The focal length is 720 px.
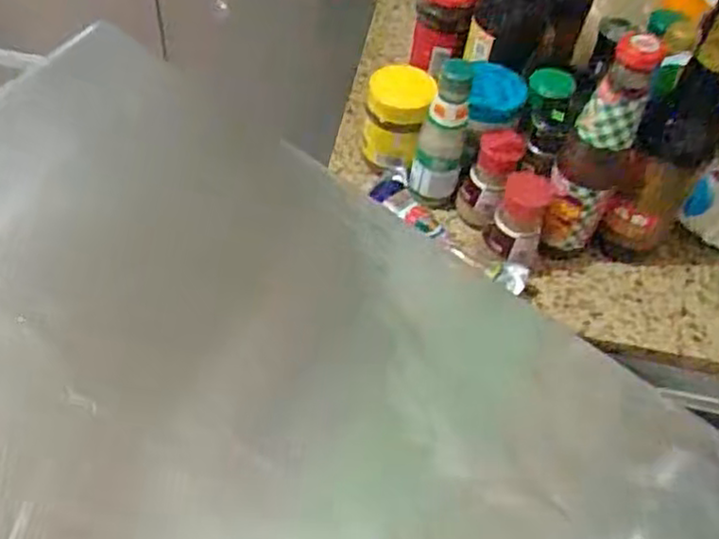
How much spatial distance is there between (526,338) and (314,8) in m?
0.894

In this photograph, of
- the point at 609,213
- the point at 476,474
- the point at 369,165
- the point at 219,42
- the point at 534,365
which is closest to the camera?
the point at 476,474

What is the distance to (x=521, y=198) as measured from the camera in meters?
0.624

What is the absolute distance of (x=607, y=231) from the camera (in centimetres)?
64.7

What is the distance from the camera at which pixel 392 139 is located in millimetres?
697

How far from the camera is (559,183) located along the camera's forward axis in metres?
0.598

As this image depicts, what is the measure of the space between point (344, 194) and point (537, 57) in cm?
29.7

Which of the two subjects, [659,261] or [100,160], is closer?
[100,160]

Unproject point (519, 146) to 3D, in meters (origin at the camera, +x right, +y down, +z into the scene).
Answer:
(0.139, -0.107, 0.631)

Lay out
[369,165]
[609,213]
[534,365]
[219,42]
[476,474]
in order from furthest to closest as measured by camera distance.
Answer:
[219,42]
[369,165]
[609,213]
[534,365]
[476,474]

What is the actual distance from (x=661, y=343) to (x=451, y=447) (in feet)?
0.741

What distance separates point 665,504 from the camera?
561mm

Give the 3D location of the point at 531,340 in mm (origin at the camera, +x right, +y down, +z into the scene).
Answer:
(138, 57, 583)

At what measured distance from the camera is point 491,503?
0.510m

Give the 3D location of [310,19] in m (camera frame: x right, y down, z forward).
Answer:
(-0.089, -0.455, 1.304)

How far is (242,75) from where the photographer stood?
4.773 ft

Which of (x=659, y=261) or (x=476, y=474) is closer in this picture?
(x=476, y=474)

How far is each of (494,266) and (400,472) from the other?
20.4 cm

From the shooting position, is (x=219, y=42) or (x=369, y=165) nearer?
(x=369, y=165)

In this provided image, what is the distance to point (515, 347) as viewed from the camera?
56.6cm

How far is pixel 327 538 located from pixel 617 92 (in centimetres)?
39.1

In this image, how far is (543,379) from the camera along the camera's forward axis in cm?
56.9

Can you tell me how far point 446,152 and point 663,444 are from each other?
0.304 meters
